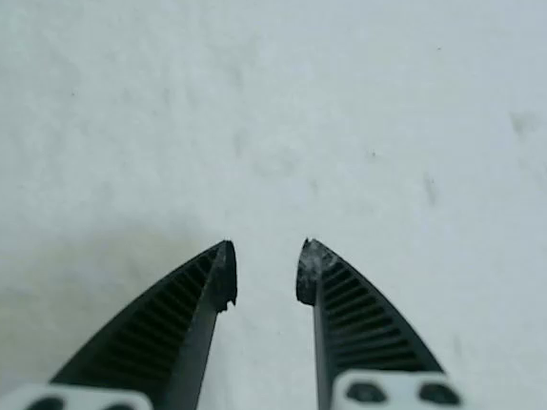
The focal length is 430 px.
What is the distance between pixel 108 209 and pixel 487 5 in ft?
0.814

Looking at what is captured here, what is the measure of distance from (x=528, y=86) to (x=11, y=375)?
292 millimetres

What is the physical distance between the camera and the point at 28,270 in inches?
5.66

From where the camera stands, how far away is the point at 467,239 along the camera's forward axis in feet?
0.719

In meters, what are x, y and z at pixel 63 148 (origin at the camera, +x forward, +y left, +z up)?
(0.158, 0.077, 0.021)

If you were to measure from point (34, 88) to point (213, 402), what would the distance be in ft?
0.441

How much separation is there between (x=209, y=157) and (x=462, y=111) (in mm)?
143

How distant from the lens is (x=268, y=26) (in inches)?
8.02

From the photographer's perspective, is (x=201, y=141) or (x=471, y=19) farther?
(x=471, y=19)

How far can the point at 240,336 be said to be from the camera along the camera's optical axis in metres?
0.169

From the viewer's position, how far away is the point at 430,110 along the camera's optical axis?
22.6 cm

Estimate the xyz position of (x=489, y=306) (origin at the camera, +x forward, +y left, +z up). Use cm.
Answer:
(21.4, -10.7, -5.0)

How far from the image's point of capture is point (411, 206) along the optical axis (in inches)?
8.25

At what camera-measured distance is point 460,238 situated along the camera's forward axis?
0.218 meters

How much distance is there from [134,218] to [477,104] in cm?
19.2

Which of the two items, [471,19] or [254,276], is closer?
[254,276]

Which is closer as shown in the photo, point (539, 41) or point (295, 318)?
point (295, 318)

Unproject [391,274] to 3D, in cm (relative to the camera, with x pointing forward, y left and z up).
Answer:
(19.9, -5.4, -3.2)

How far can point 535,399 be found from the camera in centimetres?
20.9

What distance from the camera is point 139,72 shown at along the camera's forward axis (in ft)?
0.577

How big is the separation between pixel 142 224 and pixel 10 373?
6.3 cm
